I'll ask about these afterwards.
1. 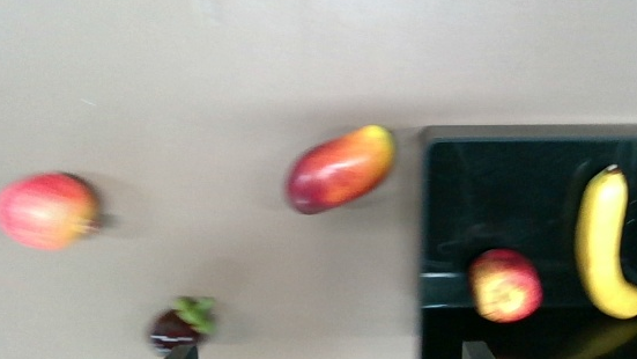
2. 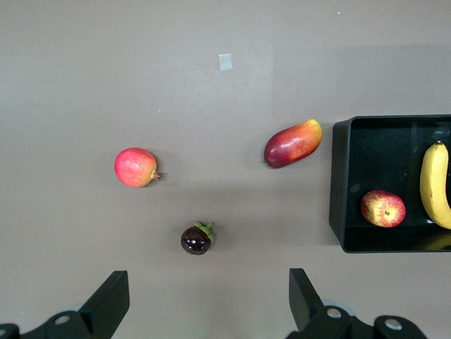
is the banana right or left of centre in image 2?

right

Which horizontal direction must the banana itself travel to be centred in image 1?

left

